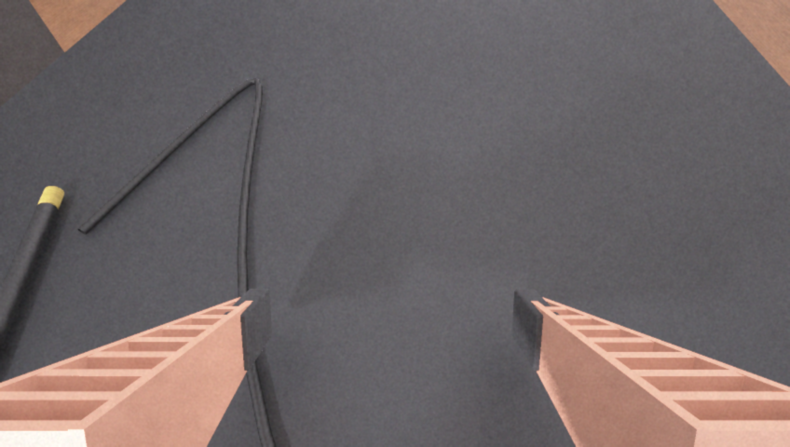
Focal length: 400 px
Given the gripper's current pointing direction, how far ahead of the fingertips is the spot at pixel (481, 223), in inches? 2.2 inches
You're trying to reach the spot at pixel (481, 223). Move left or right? right
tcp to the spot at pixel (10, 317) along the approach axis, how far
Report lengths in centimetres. 1.4 centimetres
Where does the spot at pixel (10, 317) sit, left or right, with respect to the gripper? left
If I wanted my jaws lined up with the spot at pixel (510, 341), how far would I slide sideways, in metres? 0.048 metres right
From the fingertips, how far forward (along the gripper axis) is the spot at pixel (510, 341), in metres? 0.009 metres
